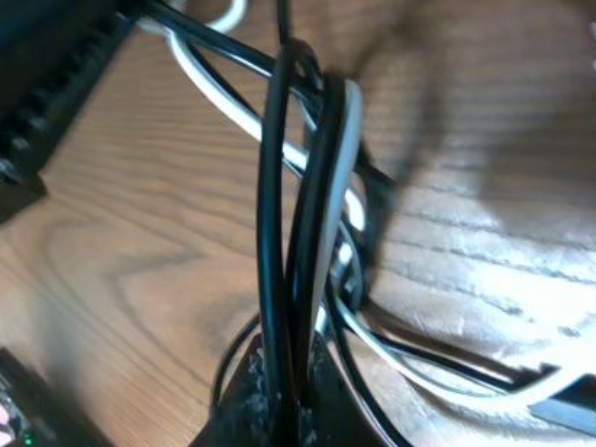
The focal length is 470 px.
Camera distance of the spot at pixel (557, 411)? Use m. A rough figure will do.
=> 0.12
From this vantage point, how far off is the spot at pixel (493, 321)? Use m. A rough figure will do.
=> 0.13
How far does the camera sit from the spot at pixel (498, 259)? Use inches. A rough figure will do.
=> 5
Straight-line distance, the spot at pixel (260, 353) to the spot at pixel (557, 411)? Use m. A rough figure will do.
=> 0.08
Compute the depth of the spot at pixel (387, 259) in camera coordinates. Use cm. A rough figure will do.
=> 14
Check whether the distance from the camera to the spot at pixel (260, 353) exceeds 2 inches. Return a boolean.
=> true
